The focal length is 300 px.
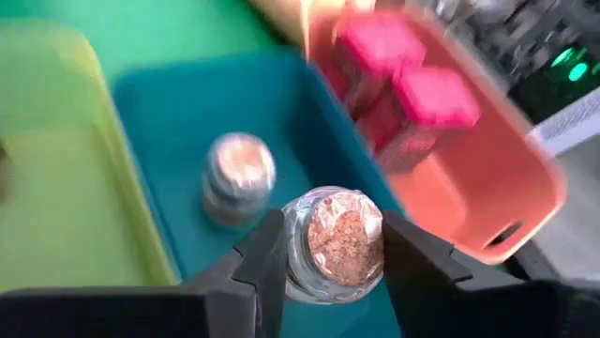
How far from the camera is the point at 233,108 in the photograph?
0.651ft

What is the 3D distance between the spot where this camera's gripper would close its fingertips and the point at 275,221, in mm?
24

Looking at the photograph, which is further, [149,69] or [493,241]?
[493,241]

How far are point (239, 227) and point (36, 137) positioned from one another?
12.2 centimetres

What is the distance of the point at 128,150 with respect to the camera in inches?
4.97

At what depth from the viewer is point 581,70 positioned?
175.5cm

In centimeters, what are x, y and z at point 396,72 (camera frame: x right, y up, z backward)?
(6.4, 6.8, -21.0)

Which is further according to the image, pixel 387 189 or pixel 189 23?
pixel 189 23

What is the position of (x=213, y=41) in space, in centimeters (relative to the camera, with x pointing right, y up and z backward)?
(-7.7, 10.9, -25.8)

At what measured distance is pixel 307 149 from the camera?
0.751 feet

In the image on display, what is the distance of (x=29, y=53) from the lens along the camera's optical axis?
141 mm

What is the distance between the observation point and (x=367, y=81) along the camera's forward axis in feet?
0.687

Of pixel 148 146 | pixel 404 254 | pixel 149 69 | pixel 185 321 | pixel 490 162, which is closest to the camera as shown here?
pixel 185 321

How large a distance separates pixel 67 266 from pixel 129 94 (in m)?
0.091

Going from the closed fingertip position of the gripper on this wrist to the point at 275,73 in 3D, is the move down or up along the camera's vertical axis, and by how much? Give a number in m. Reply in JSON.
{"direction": "up", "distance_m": 0.078}

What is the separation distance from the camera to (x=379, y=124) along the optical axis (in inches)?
8.65

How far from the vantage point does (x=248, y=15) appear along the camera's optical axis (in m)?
0.289

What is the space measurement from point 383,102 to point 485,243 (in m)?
0.117

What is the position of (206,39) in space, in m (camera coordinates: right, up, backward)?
(-0.082, 0.110, -0.256)

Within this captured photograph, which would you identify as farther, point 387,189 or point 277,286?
point 387,189

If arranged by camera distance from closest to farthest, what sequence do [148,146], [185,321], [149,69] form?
[185,321], [149,69], [148,146]

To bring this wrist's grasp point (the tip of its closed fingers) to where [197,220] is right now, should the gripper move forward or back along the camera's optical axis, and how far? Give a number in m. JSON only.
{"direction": "forward", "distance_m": 0.075}

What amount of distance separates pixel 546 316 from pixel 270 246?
0.182ft

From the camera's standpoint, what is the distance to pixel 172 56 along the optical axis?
236 millimetres

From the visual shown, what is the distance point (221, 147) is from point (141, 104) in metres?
0.051

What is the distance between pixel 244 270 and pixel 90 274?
135 mm

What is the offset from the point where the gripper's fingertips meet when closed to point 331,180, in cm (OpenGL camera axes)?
(0.9, 1.2, -10.7)
